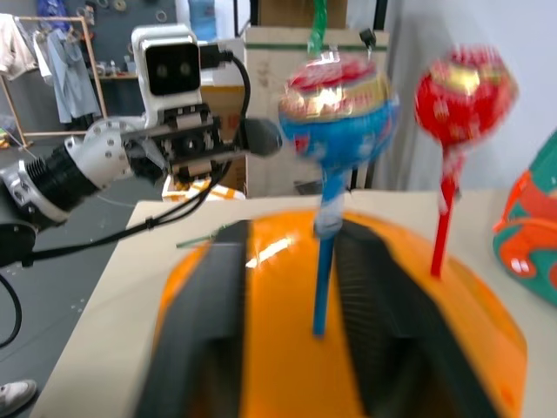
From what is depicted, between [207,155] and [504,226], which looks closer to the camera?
[207,155]

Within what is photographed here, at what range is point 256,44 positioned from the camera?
41.77 inches

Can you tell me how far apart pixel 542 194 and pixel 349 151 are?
1.676 feet

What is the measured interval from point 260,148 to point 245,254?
223 millimetres

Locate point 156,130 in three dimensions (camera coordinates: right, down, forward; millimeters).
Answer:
(-92, -59, 269)

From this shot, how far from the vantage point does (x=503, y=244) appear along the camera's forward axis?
500mm

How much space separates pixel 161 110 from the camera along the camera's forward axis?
27.4 cm

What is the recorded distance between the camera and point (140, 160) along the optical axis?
0.284 metres

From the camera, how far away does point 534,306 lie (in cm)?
43.4

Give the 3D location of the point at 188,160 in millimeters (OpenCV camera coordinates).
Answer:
(-69, -36, 277)

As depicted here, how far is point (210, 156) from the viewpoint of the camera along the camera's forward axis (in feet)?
0.937

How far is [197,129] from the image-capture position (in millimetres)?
279

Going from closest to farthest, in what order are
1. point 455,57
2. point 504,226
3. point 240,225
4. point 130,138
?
point 240,225, point 455,57, point 130,138, point 504,226

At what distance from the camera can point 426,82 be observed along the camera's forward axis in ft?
0.436

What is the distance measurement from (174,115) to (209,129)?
0.095ft

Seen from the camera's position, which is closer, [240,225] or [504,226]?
[240,225]

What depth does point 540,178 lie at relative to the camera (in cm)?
48.7

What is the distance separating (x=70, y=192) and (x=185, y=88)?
156 millimetres

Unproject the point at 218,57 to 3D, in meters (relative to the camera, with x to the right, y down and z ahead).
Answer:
(-0.048, -0.126, 0.292)

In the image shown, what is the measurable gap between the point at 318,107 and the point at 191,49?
19.7 centimetres

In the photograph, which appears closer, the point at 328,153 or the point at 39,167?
the point at 328,153

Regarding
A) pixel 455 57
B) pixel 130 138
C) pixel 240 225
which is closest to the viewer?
pixel 240 225

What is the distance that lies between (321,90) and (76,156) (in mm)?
293
